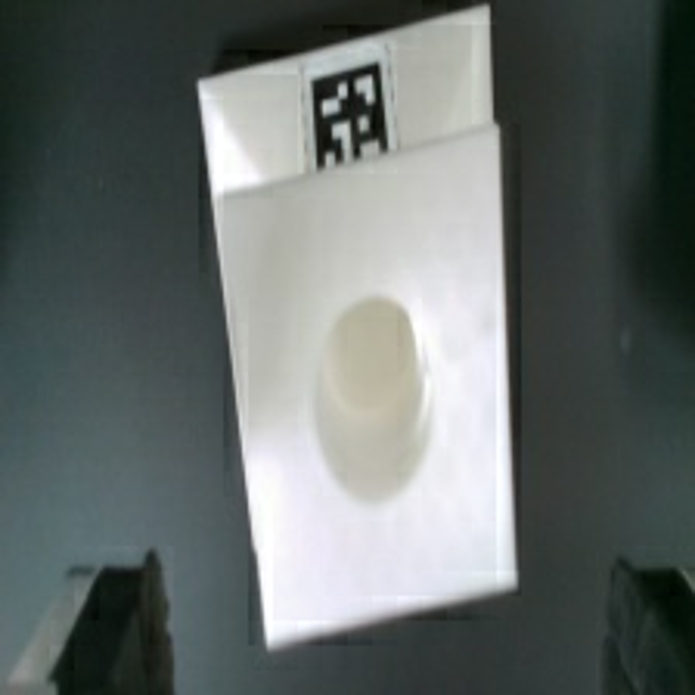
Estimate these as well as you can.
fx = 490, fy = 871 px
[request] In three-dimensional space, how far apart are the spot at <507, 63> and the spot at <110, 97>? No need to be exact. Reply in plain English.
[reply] Approximately 12 cm.
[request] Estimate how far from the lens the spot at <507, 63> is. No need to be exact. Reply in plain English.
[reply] The spot at <507, 63> sits about 15 cm away.
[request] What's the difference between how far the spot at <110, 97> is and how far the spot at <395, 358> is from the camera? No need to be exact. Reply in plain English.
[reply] Around 3 cm, I think.
